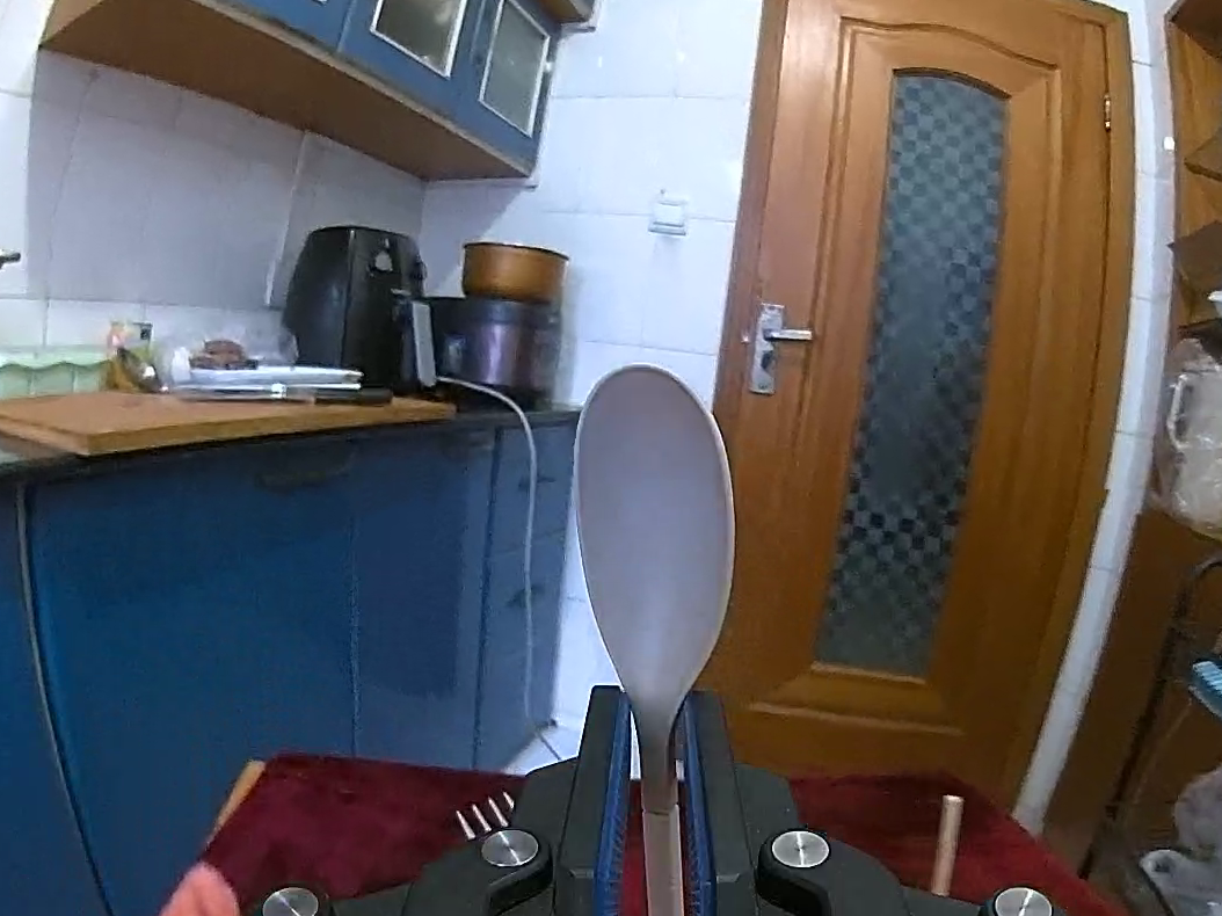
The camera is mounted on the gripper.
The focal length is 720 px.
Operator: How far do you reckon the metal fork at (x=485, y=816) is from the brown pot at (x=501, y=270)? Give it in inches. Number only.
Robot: 46.3
